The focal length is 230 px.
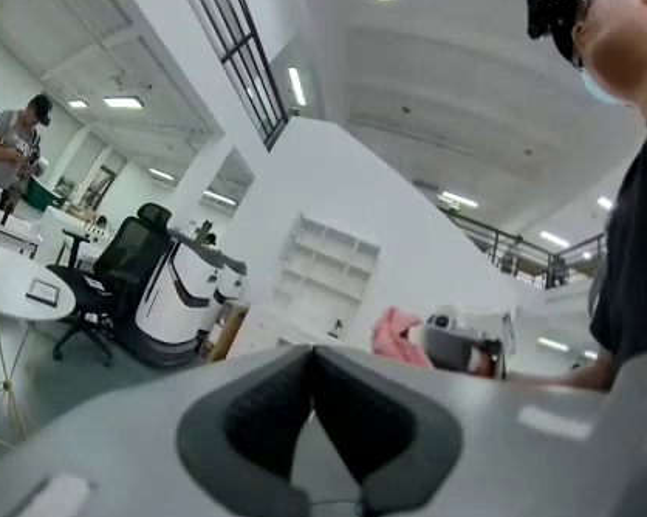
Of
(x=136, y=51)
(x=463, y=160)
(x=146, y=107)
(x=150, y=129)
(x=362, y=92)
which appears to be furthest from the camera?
(x=463, y=160)

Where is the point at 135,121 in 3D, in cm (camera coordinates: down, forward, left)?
(-289.4, 361.0, 407.9)

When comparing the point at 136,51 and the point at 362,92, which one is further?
the point at 362,92

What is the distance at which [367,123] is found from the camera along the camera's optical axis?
641.1 centimetres

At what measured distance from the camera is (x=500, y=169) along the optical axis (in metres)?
5.936

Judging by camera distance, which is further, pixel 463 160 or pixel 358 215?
pixel 463 160

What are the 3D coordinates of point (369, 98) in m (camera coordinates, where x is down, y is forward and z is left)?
(-4.438, 5.576, -1.348)

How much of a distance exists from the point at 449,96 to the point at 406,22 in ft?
6.896

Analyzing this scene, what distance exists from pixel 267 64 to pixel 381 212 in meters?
2.852

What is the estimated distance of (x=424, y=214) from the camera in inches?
121.18

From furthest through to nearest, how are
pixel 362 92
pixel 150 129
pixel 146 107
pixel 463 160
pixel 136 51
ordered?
pixel 463 160 > pixel 362 92 > pixel 150 129 > pixel 146 107 > pixel 136 51

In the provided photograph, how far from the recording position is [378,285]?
2856 mm

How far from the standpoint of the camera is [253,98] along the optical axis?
292.4 centimetres

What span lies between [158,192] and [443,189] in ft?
31.833

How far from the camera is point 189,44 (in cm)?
147.4

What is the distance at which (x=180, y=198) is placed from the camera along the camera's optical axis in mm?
2478

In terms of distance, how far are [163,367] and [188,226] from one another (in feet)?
4.294

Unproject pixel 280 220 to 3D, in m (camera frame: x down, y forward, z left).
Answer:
(-0.533, 3.213, 0.600)

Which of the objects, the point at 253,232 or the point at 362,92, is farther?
the point at 362,92

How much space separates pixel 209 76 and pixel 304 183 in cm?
191.7

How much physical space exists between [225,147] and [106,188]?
19.408 ft

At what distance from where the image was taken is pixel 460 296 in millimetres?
2782

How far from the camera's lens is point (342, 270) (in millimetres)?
2882
